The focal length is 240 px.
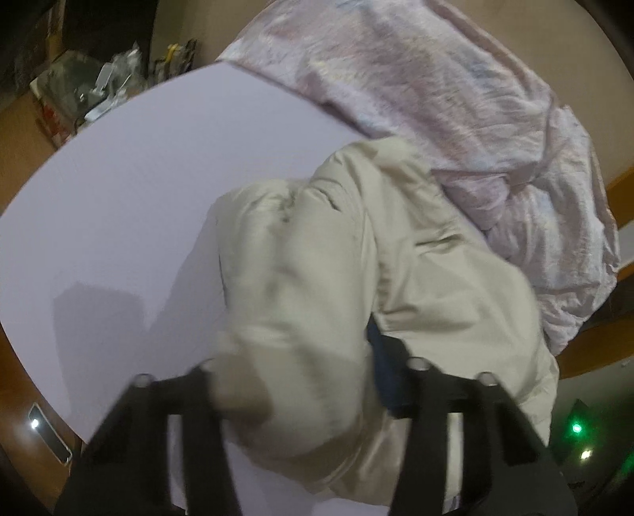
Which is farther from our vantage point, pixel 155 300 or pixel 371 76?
pixel 371 76

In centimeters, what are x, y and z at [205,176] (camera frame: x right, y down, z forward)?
(-8.9, -6.7, 17.4)

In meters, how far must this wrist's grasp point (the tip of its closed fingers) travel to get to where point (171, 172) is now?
0.159

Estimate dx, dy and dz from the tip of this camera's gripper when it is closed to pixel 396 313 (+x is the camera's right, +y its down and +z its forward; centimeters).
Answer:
(5.6, 0.2, 2.7)

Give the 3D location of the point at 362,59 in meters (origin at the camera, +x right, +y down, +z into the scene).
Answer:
(0.067, -0.286, 0.256)

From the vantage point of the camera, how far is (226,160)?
0.624 feet

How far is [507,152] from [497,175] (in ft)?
0.151

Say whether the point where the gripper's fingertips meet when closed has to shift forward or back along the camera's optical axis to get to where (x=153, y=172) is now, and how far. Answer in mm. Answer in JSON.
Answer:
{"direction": "forward", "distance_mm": 23}

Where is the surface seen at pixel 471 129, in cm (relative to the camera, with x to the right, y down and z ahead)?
(23.6, -19.6, 27.3)

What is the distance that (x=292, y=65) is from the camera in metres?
0.266

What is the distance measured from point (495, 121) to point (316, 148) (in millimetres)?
295

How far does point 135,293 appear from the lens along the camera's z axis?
0.122 metres

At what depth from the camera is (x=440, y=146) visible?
303mm

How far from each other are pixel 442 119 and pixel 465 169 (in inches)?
3.46

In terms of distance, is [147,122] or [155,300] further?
[147,122]

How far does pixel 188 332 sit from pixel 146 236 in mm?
71

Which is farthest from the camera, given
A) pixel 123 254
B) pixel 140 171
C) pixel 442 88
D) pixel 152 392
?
pixel 442 88

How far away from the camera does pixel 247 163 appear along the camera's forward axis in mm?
200

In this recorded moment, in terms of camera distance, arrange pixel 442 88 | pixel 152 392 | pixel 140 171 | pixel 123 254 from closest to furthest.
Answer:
pixel 152 392, pixel 123 254, pixel 140 171, pixel 442 88

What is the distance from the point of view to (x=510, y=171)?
1.011 ft

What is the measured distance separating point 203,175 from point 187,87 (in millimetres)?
163

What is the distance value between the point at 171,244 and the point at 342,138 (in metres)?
0.247

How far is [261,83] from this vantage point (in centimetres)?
27.2

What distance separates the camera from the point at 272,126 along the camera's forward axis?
24.0 cm

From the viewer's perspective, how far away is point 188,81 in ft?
0.711

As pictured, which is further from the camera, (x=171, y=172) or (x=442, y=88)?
(x=442, y=88)

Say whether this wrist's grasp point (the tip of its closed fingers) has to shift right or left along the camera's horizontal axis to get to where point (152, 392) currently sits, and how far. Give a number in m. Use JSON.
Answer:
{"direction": "left", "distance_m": 0.057}
